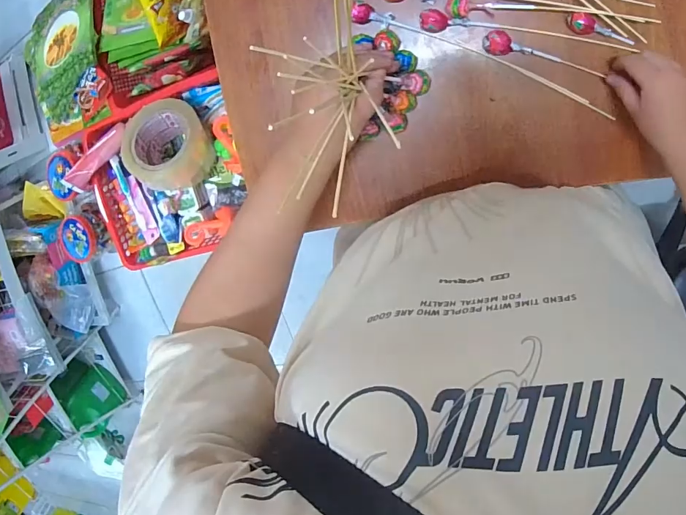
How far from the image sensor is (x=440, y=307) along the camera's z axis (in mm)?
222

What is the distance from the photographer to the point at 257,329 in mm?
372

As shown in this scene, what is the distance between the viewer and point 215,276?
0.379 m

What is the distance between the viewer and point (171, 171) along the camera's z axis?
56.8 centimetres

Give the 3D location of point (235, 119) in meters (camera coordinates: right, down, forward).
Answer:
(-0.126, -0.153, 0.482)

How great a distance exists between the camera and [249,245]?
374mm

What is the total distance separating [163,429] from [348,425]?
123 millimetres

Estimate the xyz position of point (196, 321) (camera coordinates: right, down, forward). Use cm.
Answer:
(-12.9, 5.3, 37.4)

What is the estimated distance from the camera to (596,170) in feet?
1.409

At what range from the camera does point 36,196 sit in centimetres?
122.4

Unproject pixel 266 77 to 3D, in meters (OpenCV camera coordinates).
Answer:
(-0.090, -0.192, 0.457)

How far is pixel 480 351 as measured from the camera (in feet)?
0.598

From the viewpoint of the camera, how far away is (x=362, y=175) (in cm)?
48.4
